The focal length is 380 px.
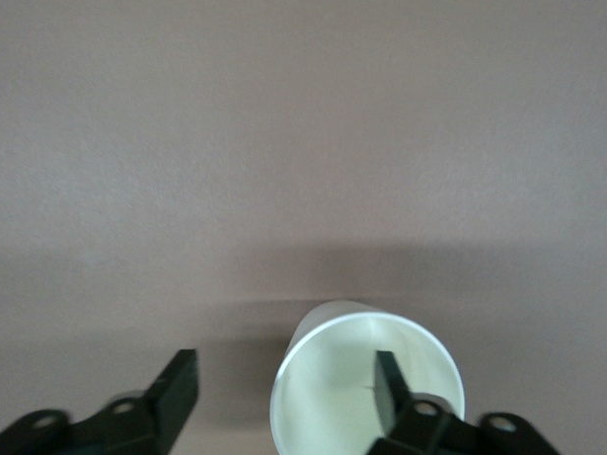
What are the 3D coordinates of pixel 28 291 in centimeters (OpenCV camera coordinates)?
(-15.6, 3.6, 21.6)

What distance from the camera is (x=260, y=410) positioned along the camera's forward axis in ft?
0.740

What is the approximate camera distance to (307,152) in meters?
0.228

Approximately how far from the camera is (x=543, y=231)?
0.240 m

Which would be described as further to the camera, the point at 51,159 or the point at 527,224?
the point at 527,224

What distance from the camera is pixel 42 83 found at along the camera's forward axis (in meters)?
0.217

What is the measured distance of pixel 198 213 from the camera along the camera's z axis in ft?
0.733

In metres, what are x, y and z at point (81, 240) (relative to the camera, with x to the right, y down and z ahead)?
(-0.126, 0.007, 0.218)

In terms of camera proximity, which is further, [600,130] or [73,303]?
[600,130]

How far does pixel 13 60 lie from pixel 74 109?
0.134ft

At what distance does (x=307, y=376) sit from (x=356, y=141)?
143 millimetres

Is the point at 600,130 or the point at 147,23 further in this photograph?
the point at 600,130

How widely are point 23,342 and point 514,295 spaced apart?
11.57 inches

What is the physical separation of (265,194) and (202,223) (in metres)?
0.040

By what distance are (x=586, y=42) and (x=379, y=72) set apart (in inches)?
5.43

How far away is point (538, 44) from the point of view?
0.788ft

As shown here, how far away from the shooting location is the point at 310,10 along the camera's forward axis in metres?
0.229

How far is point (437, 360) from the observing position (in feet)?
0.518

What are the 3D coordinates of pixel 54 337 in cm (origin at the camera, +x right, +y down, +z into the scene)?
(-14.2, 6.2, 21.7)

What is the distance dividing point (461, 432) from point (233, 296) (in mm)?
148

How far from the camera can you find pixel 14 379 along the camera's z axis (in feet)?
0.706
